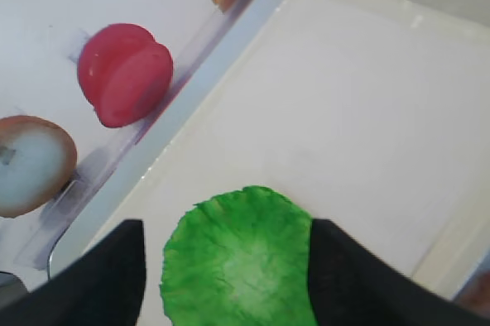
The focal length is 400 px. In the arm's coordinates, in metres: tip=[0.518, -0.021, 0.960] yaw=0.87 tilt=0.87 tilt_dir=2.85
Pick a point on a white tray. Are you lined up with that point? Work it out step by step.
White tray: at (351, 109)
Where the gripper would land if lowered vertically: (335, 294)
Error right in the picture ≈ 0.025 m
Error up in the picture ≈ 0.133 m
Picture right, in the arm's axes = (cos(yaw), sin(yaw)) = (cos(0.87), sin(0.87)) = (0.645, 0.764)
Picture up, in the arm's axes = (-sin(yaw), cos(yaw)) = (-0.764, 0.645)
Move = error right × picture right + error up × picture up = 0.025 × (0.645, 0.764) + 0.133 × (-0.764, 0.645) = (-0.085, 0.105) m
Target = tip + move = (0.518, -0.021) + (-0.085, 0.105) = (0.433, 0.084) m
Length of the move = √((-0.085)² + 0.105²) = 0.135 m
Lined up (within 0.02 m)? 0.135 ≥ 0.02, so no
